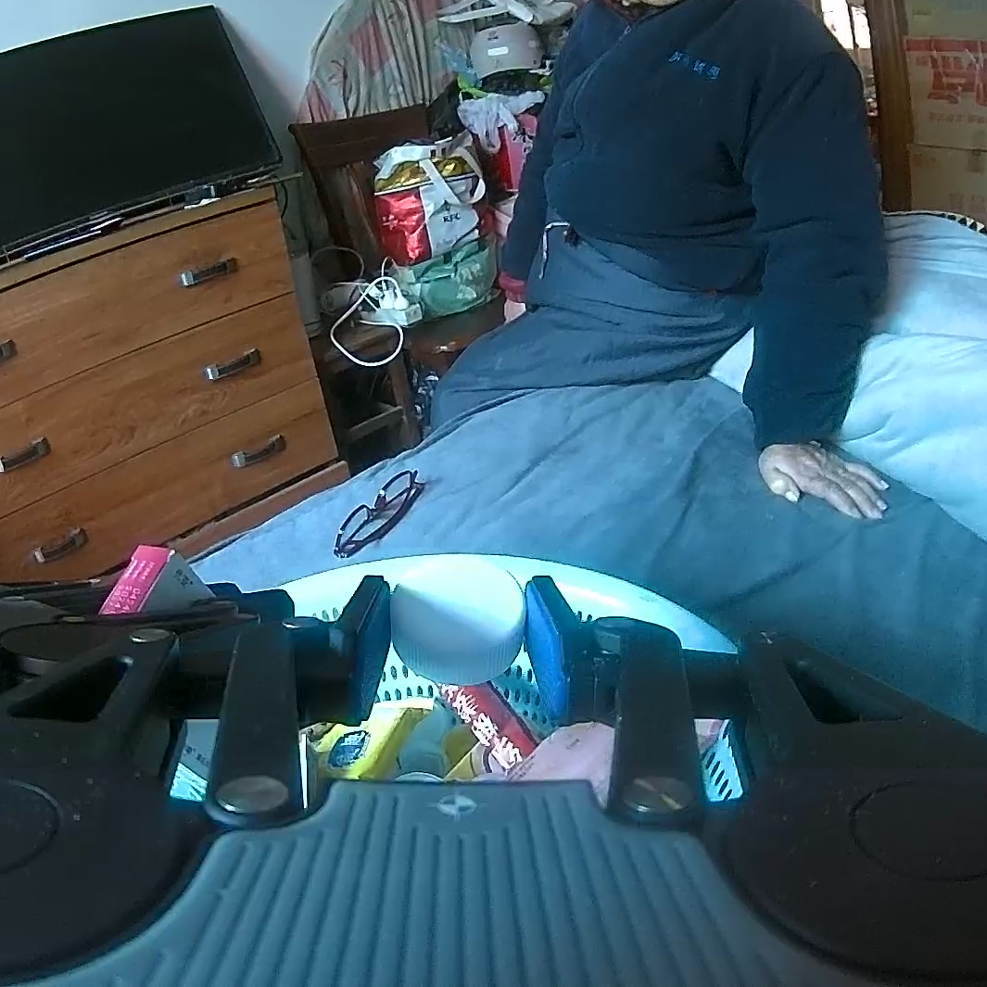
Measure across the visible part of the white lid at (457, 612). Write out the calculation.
Physical span ≈ 2.6 cm
Opposite edges: (457, 556), (457, 684)
Span in pixels = 684 − 556 = 128 px
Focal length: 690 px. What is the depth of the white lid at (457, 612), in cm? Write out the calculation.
Depth = focal length × physical span / span in pixels = 690 × 2.6 / 128 = 14.0 cm
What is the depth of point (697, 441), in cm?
75.3
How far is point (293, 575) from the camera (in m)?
0.636
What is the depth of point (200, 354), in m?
1.242
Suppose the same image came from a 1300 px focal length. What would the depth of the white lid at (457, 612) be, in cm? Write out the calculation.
Depth = focal length × physical span / span in pixels = 1300 × 2.6 / 128 = 26.4 cm
